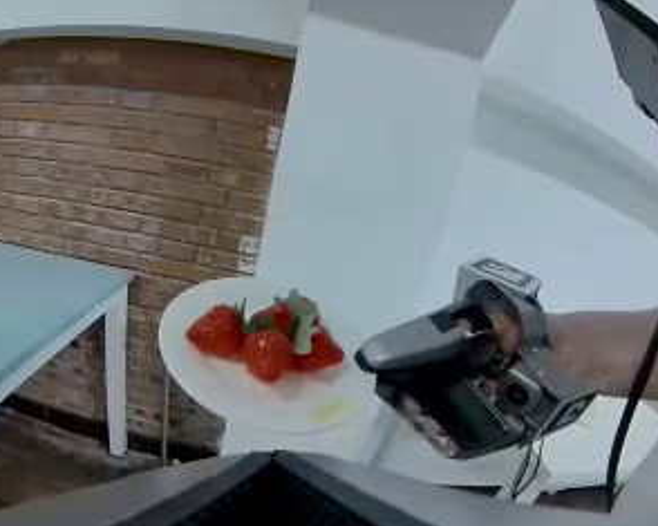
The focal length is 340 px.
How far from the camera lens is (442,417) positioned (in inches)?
9.23

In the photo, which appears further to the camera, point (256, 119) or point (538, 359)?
point (256, 119)

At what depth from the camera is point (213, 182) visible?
0.873m

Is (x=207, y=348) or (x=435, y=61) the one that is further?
(x=435, y=61)

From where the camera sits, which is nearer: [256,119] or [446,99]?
[446,99]

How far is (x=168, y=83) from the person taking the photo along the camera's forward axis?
2.594 feet

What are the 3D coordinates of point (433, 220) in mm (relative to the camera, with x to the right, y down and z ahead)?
(238, -98, 774)

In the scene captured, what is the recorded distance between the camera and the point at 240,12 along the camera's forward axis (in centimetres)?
66.4

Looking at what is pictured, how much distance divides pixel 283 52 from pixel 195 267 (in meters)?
0.616

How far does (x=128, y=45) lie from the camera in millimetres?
745

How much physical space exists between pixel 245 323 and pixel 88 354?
3.666 feet

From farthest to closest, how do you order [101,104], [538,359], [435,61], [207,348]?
[101,104] → [435,61] → [538,359] → [207,348]

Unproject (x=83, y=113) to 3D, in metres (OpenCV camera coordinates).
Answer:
(-0.672, -0.445, 0.770)

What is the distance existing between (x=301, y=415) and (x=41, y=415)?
1.471 meters

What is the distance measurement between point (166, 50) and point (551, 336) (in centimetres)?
101.0

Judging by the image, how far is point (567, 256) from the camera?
1078 millimetres

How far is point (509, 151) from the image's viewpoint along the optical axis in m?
0.959

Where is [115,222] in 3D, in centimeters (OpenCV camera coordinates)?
(-61.1, -12.8, 85.7)

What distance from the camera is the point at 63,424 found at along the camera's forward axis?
0.990 m

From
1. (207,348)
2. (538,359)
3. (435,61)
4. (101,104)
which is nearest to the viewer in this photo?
(207,348)

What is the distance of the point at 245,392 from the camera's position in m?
0.166

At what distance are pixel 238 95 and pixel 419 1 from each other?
48.4cm

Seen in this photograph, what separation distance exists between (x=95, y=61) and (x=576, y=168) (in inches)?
58.12
